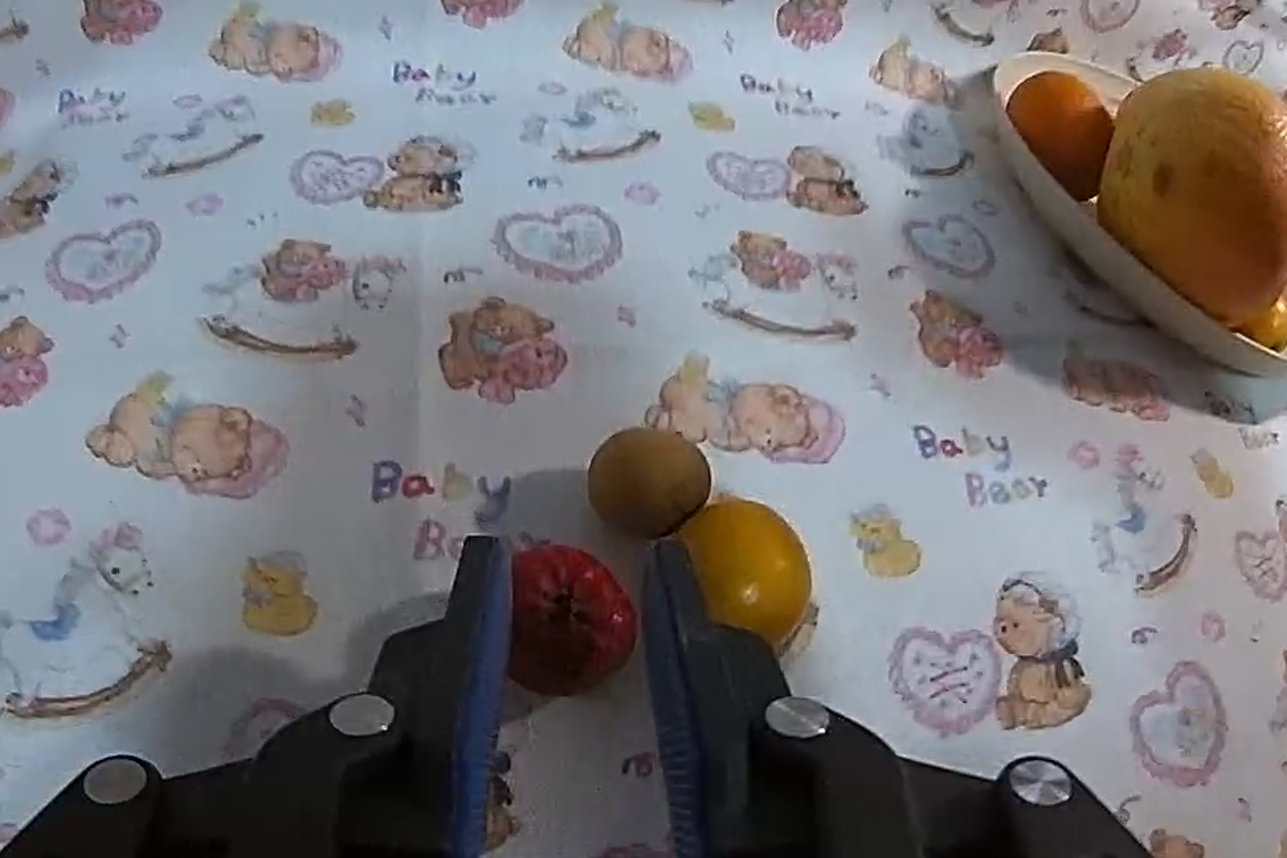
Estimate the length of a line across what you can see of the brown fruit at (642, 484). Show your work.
True size: about 2.3 cm
Opposite edges: (604, 523), (687, 440)
Size in the image = sqrt((687 - 604)^2 + (523 - 440)^2) = 117 px
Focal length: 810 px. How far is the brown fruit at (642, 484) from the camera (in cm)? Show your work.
Distance from the camera = focal length * true size / size in the image = 810 * 2.3 / 117 = 15.9 cm
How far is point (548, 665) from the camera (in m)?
0.133
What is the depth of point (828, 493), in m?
0.179
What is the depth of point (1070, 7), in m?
0.297
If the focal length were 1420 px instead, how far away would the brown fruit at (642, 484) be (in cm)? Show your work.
Distance from the camera = focal length * true size / size in the image = 1420 * 2.3 / 117 = 27.9 cm
